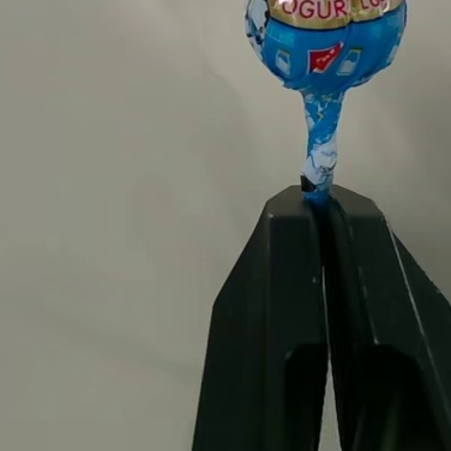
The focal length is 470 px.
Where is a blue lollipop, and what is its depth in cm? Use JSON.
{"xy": [325, 14], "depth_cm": 7.6}
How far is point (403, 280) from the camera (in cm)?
6.6
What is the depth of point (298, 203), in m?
0.082
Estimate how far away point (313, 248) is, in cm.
7.0
